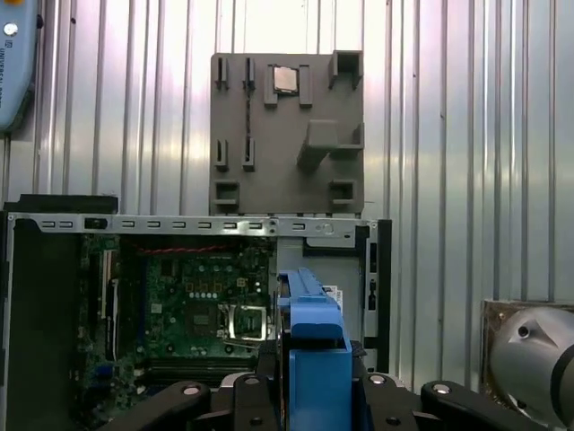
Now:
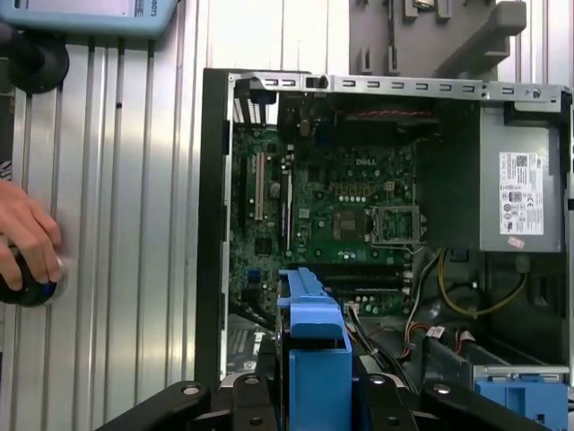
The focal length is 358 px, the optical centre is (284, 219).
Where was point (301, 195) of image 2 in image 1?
[154, 290]
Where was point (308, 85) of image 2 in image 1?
[86, 226]
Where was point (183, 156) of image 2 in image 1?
hidden
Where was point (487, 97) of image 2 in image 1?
[276, 233]
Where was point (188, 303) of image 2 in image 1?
hidden
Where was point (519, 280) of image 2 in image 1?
hidden
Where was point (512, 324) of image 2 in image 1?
out of view
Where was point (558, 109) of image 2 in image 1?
[352, 245]
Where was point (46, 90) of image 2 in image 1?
out of view
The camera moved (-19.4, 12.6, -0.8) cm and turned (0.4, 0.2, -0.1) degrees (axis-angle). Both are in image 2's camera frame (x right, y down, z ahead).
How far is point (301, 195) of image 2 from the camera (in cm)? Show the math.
Match in image 1: (154, 290)
Lens distortion: small
Corrected for the turn = (154, 290) rotated by (-0.4, -0.2, 0.1) degrees = (152, 292)
Parallax in x = 152 - 301 = -149 px
Pixels from centre = 152 - 284 = -132 px
Depth = (focal length × move right - pixels from centre × move ahead) / parallax = (358 × (-19.4) - (-132) × (-0.8)) / (-149) = (-6945.2 - 105.6) / (-149) = -7050.8 / (-149) = 47.3 cm
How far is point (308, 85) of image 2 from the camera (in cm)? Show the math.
Match in image 1: (86, 226)
Lens distortion: small
Corrected for the turn = (86, 226) rotated by (-0.4, -0.2, 0.1) degrees = (84, 228)
Parallax in x = 84 - 308 = -224 px
Pixels from centre = 84 - 284 = -200 px
Depth = (focal length × move right - pixels from centre × move ahead) / parallax = (358 × (-19.4) - (-200) × (-0.8)) / (-224) = (-6945.2 - 160) / (-224) = -7105.2 / (-224) = 31.7 cm
